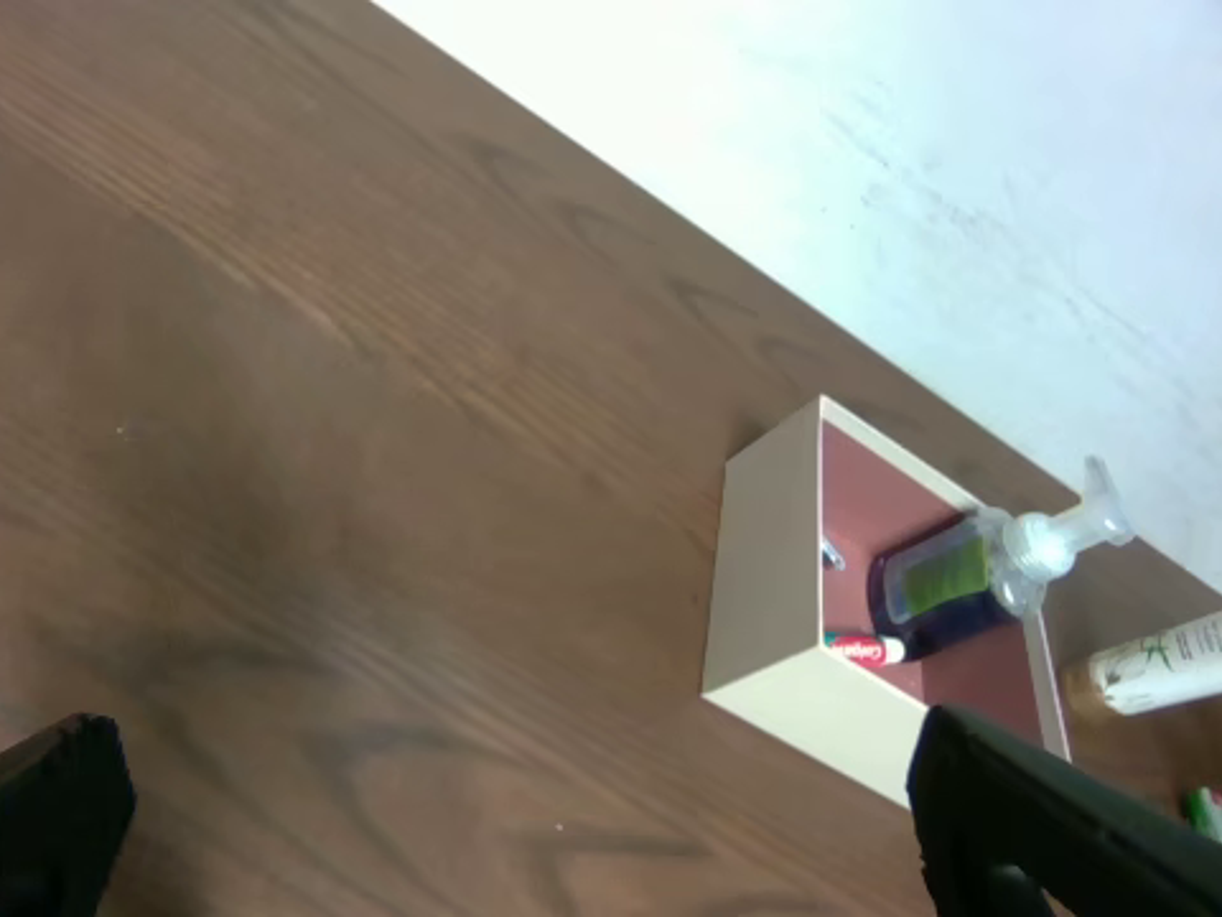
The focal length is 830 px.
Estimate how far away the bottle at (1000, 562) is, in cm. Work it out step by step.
Actual size ≈ 16.3 cm
Edge pixels: (873, 622), (1120, 508)
Size in pixels = √((1120 − 873)² + (622 − 508)²) = 272 px
Distance from the camera = focal length × actual size / size in pixels = 830 × 16.3 / 272 = 49.7 cm
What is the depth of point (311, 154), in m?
0.545
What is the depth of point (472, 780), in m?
0.386
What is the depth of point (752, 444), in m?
0.574
